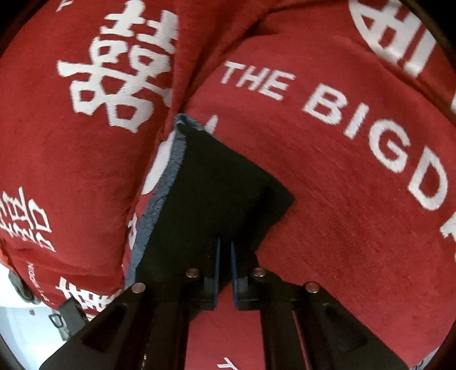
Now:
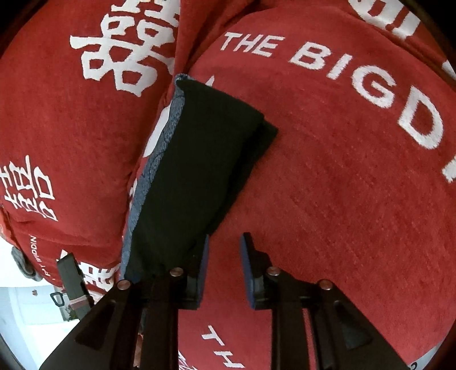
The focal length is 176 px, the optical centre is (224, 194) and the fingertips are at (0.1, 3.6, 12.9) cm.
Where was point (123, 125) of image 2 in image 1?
[119, 163]
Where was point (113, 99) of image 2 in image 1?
[107, 136]
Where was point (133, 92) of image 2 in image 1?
[128, 127]
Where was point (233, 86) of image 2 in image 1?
[240, 133]
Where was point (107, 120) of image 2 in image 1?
[102, 158]
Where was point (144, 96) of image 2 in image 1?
[140, 131]
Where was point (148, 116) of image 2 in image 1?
[145, 152]
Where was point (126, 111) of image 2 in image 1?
[121, 149]
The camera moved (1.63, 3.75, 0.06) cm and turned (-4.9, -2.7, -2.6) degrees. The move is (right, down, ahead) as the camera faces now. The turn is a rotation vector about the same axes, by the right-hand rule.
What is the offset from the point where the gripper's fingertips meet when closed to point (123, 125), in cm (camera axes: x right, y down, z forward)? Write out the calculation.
Same point in image 1: (119, 163)
Lens distortion: too large to triangulate
Depth by eye ≈ 24.0 cm
Right of the camera ≈ -16.7 cm
Down from the camera ≈ -11.5 cm
Offset = (right, down, depth) - fingertips = (-16.7, -11.5, 24.0) - (0.1, 3.6, 12.9) = (-16.8, -15.1, 11.1) cm
If I closed now, would that point be between the fingertips? no
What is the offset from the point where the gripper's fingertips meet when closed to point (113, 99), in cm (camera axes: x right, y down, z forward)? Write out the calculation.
Same point in image 1: (107, 136)
Lens distortion: too large to triangulate
Depth by eye ≈ 19.9 cm
Right of the camera ≈ -16.9 cm
Down from the camera ≈ -14.5 cm
Offset = (right, down, depth) - fingertips = (-16.9, -14.5, 19.9) - (0.1, 3.6, 12.9) = (-17.0, -18.1, 7.0) cm
If I closed now, would that point be between the fingertips? no
